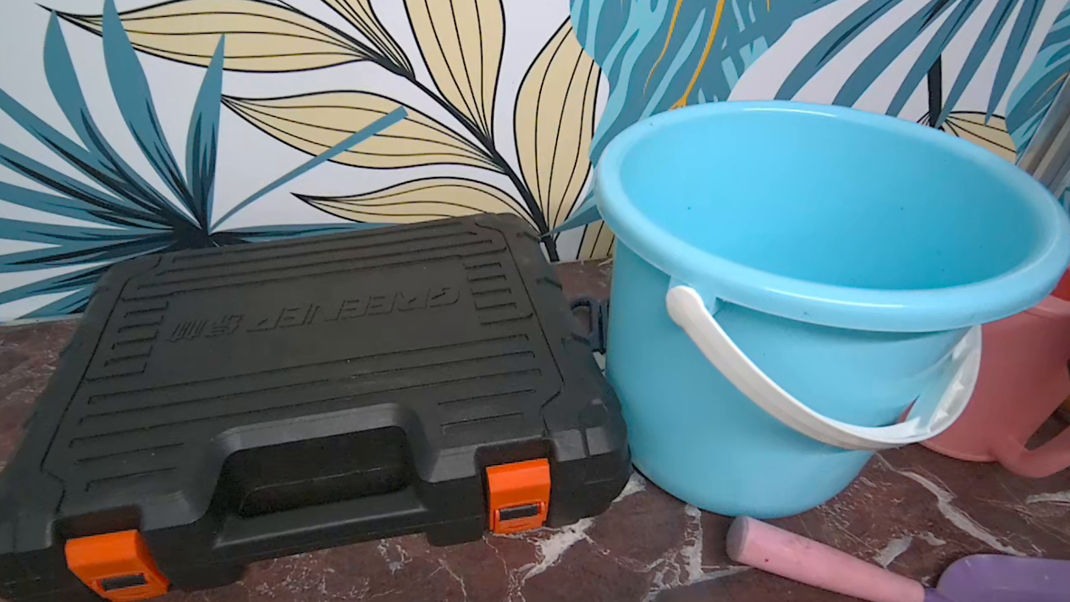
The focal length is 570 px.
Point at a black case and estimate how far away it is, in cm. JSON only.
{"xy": [288, 394], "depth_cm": 35.4}
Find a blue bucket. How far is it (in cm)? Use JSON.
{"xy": [830, 239], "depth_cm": 38.6}
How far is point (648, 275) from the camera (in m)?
0.30
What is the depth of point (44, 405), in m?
0.36
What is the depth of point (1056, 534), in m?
0.36
